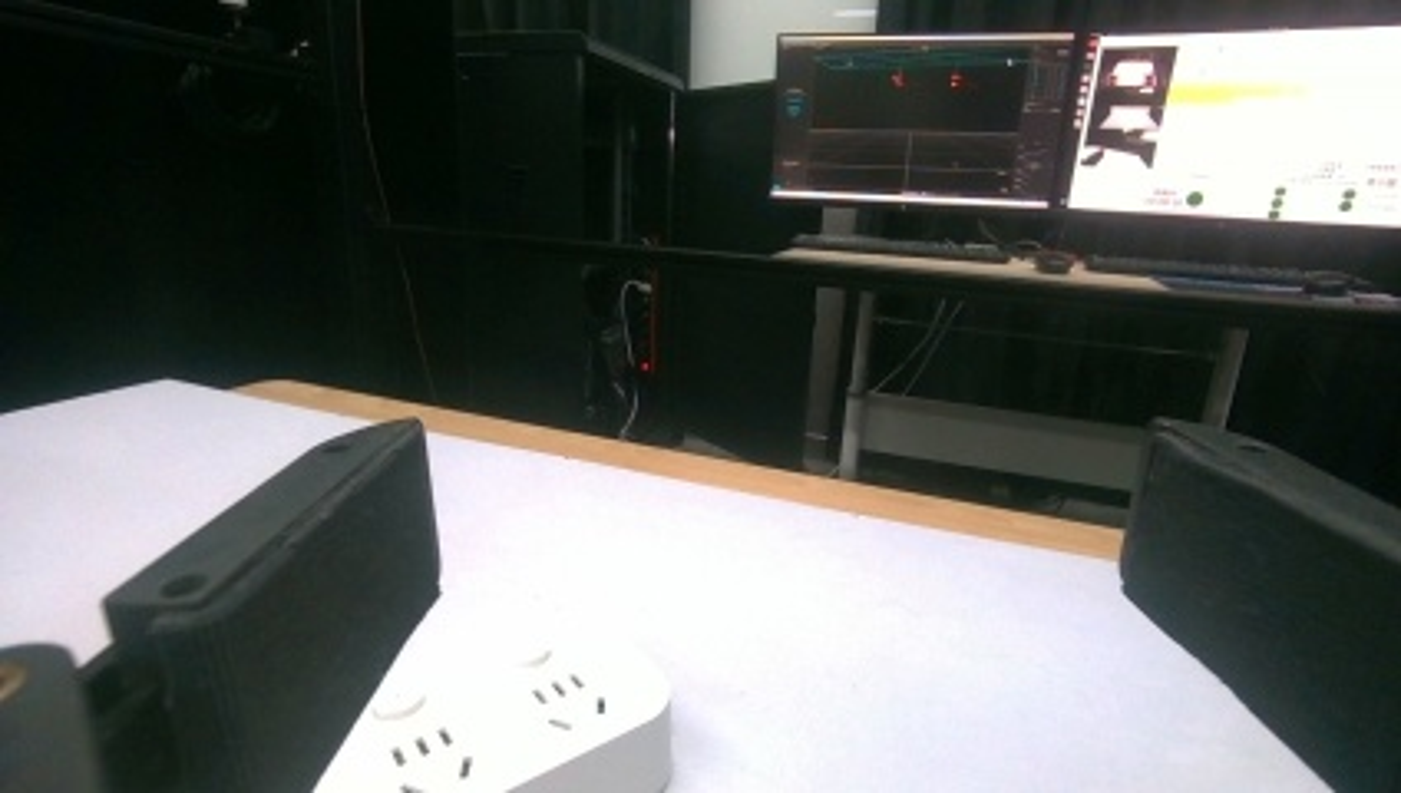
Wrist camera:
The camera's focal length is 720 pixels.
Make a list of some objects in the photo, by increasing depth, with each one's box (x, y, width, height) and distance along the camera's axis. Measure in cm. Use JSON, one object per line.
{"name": "white power strip", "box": [317, 641, 354, 152], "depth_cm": 21.6}
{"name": "black computer monitor", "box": [1067, 26, 334, 202], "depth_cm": 136.9}
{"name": "black computer mouse", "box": [1034, 251, 43, 23], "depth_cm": 138.0}
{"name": "black keyboard", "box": [1084, 254, 234, 33], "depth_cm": 141.0}
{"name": "black computer monitor", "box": [770, 33, 307, 175], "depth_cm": 157.2}
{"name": "black keyboard", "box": [793, 235, 218, 29], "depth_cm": 161.2}
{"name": "black cabinet", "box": [456, 33, 225, 208], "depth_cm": 168.3}

